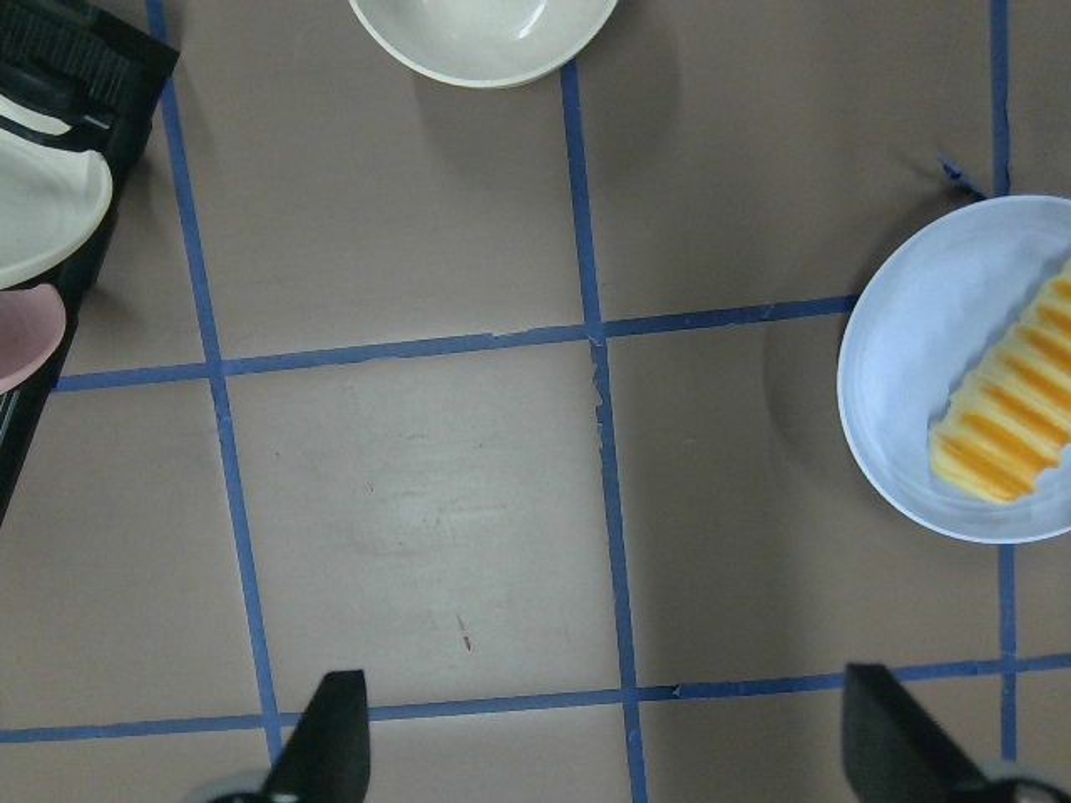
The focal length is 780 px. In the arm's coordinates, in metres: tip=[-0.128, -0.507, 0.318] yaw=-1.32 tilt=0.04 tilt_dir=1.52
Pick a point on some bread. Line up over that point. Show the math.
Bread: at (1001, 434)
Where the gripper would land: (585, 444)
Gap right in the picture: about 0.229 m
Gap up in the picture: about 0.008 m
Picture right, in the arm's axes = (cos(yaw), sin(yaw)) = (cos(-1.32), sin(-1.32)) = (0.248, -0.969)
Picture up, in the arm's axes = (-sin(yaw), cos(yaw)) = (0.969, 0.248)
Move = gap right * picture right + gap up * picture up = 0.229 * (0.248, -0.969) + 0.008 * (0.969, 0.248) = (0.065, -0.220) m
Target = tip + move = (-0.128, -0.507) + (0.065, -0.220) = (-0.063, -0.727) m
Distance to move = sqrt(0.065^2 + (-0.220)^2) = 0.229 m
Lined up already (within 0.02 m)? 0.229 >= 0.02, so no
